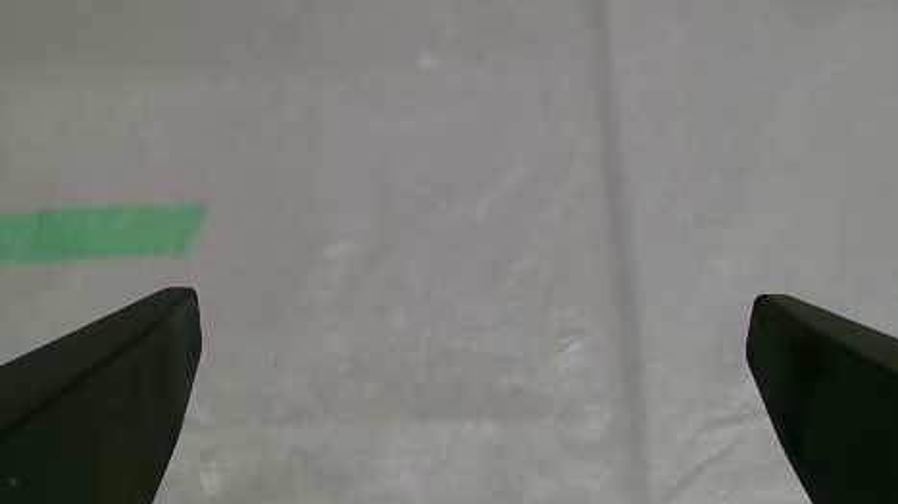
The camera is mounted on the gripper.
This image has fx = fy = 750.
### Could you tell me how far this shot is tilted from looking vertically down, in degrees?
6 deg.

